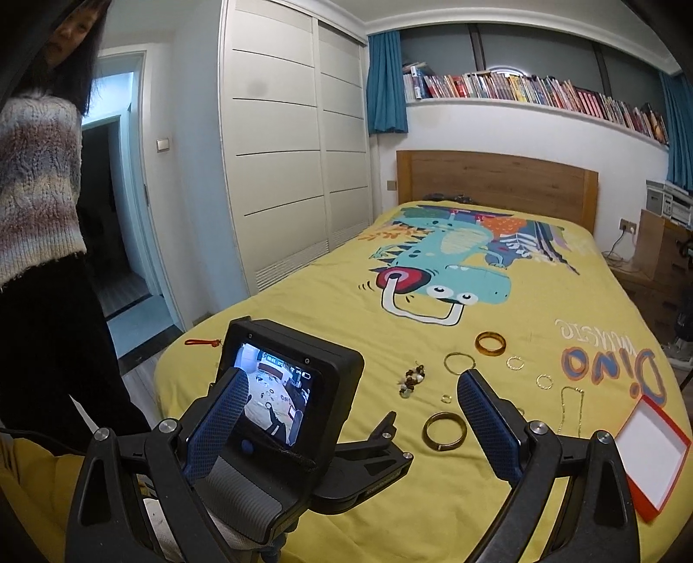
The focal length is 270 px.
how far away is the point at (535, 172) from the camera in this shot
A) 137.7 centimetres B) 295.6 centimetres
A

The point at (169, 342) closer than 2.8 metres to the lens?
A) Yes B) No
A

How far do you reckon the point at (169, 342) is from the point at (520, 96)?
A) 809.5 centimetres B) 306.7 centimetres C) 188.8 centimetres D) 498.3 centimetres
B

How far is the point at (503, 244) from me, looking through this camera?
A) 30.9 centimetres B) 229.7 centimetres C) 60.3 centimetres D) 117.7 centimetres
D

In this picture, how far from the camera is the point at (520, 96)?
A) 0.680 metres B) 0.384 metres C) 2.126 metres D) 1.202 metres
D

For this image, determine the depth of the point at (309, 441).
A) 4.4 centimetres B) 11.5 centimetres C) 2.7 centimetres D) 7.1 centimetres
B

